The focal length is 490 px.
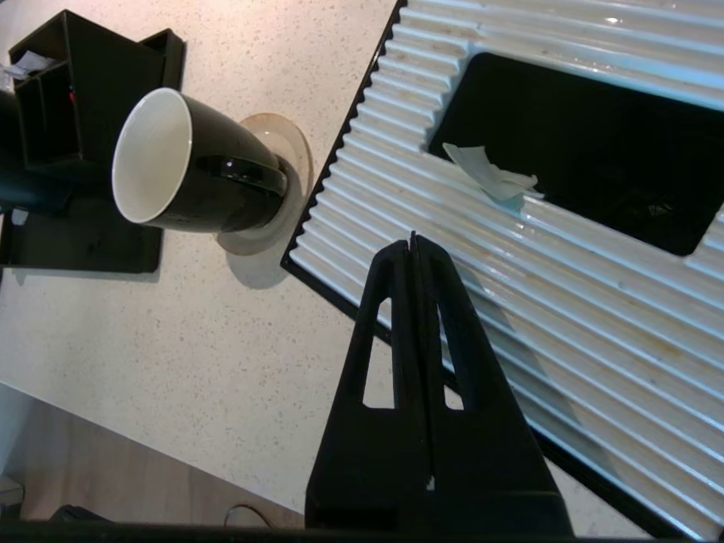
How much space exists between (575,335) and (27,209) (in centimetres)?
67.3

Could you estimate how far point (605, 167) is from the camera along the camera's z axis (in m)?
0.109

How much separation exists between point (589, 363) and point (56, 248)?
2.166 ft

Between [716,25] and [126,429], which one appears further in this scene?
[126,429]

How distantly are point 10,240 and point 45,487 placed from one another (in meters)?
2.393

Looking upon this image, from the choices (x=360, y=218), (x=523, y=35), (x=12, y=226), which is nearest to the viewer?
(x=523, y=35)

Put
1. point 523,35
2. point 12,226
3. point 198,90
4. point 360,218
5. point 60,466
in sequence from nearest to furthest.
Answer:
1. point 523,35
2. point 360,218
3. point 198,90
4. point 12,226
5. point 60,466

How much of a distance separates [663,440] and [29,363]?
28.51 inches

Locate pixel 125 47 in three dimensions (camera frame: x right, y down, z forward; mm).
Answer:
(-215, -203, 441)

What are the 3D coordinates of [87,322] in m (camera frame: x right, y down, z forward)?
(-0.310, 0.057, 0.548)

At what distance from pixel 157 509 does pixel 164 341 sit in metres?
1.774

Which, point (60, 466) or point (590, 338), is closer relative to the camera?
point (590, 338)

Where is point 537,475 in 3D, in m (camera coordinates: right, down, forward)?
(0.025, 0.030, 0.069)

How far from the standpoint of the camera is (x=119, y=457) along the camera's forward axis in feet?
6.783

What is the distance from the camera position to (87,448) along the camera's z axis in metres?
2.228

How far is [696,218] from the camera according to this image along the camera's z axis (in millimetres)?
97

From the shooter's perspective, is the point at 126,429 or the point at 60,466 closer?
the point at 126,429

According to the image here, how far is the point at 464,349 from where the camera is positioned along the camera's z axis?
94 millimetres

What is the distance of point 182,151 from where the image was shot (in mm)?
348

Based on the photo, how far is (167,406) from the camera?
0.444 m

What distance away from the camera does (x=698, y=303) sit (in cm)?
9.4

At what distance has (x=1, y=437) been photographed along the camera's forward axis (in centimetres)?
282.1
